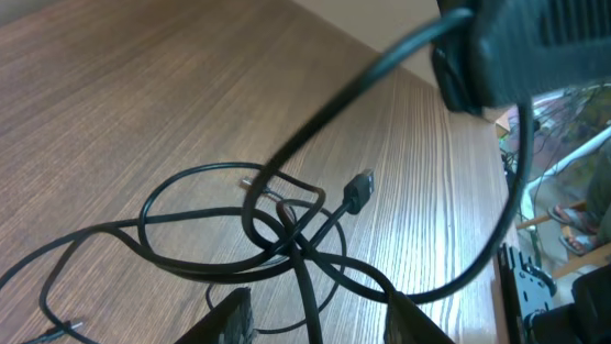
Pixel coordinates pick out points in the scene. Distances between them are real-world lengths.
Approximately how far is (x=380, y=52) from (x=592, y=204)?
1.59m

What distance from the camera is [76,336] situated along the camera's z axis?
11.09 inches

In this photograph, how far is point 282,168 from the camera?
0.48m

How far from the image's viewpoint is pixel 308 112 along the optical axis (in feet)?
1.86

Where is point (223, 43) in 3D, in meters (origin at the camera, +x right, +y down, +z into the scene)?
(-0.131, -0.207, 0.586)

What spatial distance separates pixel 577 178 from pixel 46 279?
2766mm

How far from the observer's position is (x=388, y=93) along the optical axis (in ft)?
2.33

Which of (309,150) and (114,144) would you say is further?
(309,150)

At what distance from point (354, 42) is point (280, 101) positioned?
321 millimetres

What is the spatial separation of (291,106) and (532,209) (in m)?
2.25

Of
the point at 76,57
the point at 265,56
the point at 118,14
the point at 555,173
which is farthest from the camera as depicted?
the point at 555,173

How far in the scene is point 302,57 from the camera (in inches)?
25.93

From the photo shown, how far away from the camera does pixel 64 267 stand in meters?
0.31

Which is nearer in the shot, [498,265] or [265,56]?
[498,265]

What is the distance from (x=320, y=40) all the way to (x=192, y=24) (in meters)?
0.26

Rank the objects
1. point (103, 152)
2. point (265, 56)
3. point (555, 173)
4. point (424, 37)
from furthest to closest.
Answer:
1. point (555, 173)
2. point (265, 56)
3. point (103, 152)
4. point (424, 37)

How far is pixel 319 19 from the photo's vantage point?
776 mm

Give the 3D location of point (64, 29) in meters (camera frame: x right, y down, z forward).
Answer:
(-0.304, -0.180, 0.467)

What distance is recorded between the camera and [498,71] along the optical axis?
0.07 m

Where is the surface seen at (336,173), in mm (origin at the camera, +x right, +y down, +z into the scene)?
(46, 2, 513)

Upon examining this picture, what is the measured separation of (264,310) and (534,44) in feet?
1.10

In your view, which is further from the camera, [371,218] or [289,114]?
[289,114]

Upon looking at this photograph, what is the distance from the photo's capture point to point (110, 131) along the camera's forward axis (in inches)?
15.95
